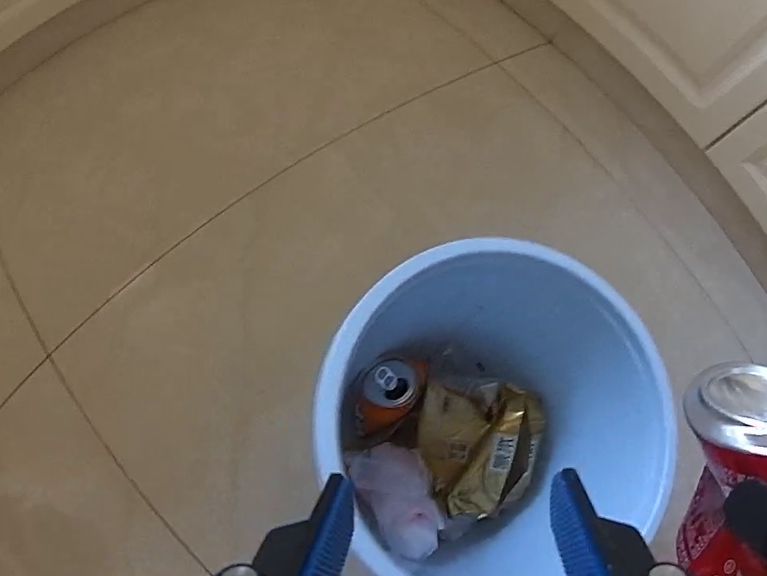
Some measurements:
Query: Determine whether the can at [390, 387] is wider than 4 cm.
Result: Yes.
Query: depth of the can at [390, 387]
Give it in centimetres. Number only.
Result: 41.7
